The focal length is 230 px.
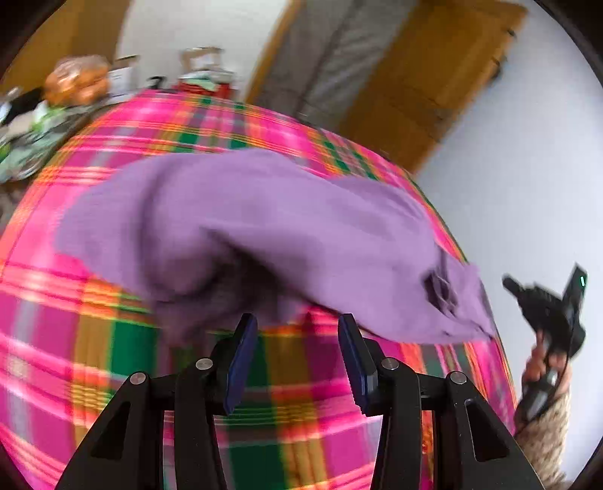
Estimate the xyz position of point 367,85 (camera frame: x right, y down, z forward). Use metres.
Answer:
(0.518, -1.348, 1.378)

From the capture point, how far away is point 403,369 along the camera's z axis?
0.232 feet

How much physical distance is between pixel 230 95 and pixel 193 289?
4.885 feet

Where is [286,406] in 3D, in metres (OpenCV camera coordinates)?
(-0.009, 0.099, 0.135)

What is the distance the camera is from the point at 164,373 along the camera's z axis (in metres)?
0.116

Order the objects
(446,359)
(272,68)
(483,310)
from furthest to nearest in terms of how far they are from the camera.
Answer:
(272,68) → (483,310) → (446,359)

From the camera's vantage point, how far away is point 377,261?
0.189 metres

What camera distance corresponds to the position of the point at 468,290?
11.54 inches

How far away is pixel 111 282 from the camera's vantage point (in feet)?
0.410

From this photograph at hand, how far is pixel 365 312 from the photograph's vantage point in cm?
18.9

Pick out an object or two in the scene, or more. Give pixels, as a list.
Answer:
- purple garment (264, 225)

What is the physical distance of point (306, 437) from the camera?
125 millimetres

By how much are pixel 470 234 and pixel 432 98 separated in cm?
71.0

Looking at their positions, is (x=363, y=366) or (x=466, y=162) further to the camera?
(x=466, y=162)

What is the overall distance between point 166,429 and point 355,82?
2.086m

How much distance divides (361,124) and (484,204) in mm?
1016

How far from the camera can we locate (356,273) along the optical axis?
18.3 cm

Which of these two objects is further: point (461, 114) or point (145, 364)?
point (461, 114)
